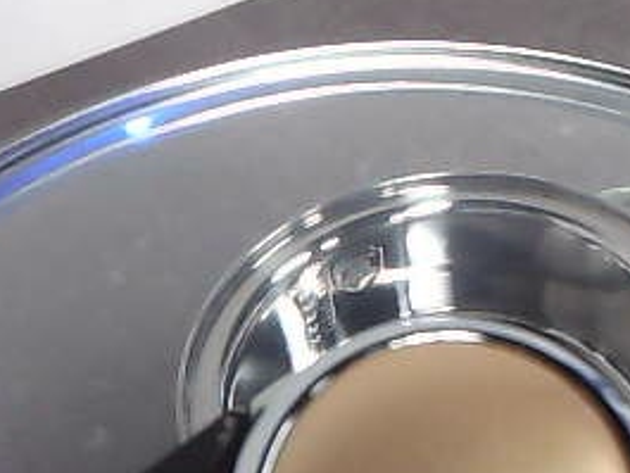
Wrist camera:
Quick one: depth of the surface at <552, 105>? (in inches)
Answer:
around 7 inches
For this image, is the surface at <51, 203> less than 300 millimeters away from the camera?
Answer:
yes
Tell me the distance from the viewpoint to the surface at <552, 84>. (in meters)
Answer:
around 0.19 meters
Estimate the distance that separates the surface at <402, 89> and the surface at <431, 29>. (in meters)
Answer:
around 0.68 meters
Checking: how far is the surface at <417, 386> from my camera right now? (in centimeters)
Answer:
around 11 centimeters
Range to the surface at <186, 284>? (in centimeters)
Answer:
around 19 centimeters
